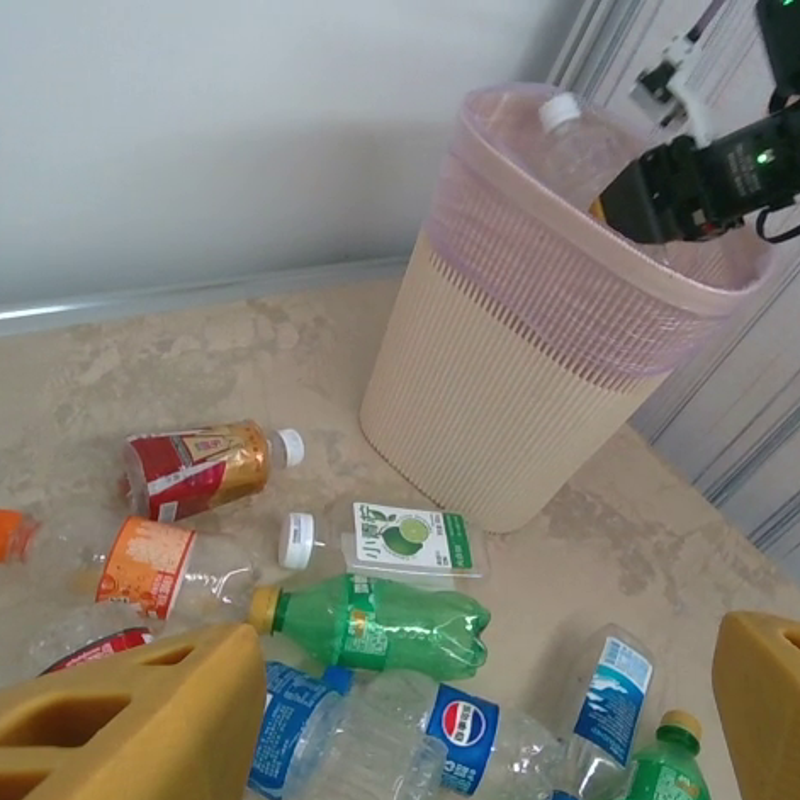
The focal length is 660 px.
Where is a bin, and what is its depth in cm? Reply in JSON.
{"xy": [535, 330], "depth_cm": 46.4}
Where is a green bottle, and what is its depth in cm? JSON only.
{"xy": [354, 620], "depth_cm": 42.8}
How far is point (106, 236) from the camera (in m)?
0.647
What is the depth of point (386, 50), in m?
0.710
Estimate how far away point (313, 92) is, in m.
0.687
